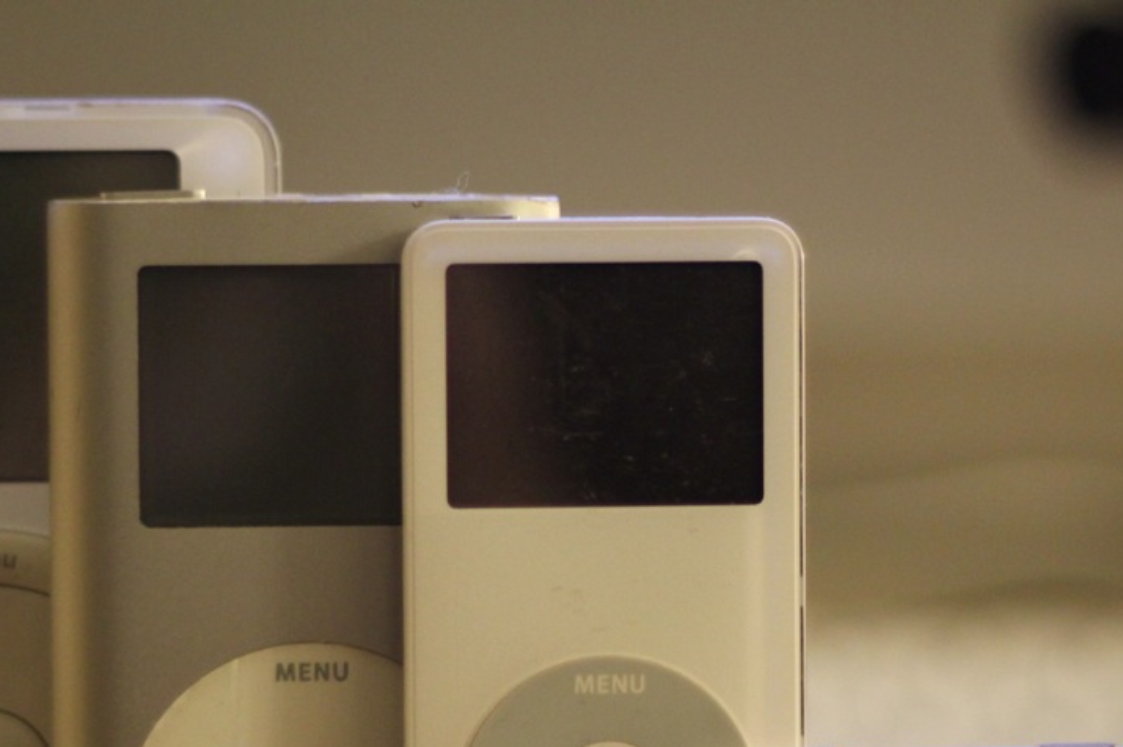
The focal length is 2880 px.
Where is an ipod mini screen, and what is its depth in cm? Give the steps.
Position in the image: (270, 396)
Opposite edges: (261, 266), (280, 526)
Size in pixels = sqrt((280 - 261)^2 + (526 - 266)^2) = 261 px
Real size: about 2.6 cm
Depth = focal length * real size / size in pixels = 2880 * 2.6 / 261 = 28.7 cm
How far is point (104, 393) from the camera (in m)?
0.28
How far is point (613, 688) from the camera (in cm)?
28.0
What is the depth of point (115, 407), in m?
0.28
